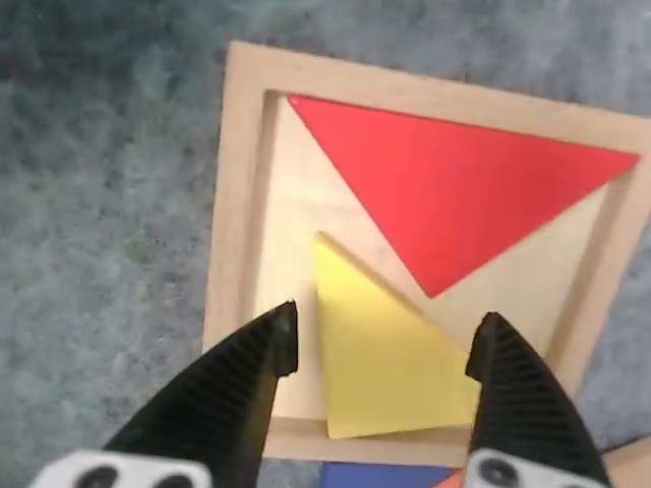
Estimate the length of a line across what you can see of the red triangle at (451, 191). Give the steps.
Actual size ≈ 5.1 cm
Edge pixels: (433, 296), (463, 124)
Size in pixels = sqrt((463 - 433)^2 + (296 - 124)^2) = 175 px
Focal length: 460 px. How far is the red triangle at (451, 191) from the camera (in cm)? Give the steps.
Distance from the camera = focal length * actual size / size in pixels = 460 * 5.1 / 175 = 13.4 cm
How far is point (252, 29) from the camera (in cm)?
11.5
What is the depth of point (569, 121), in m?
0.124
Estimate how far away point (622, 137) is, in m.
0.127
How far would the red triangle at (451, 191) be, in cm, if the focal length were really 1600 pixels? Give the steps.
Distance from the camera = focal length * actual size / size in pixels = 1600 * 5.1 / 175 = 46.6 cm
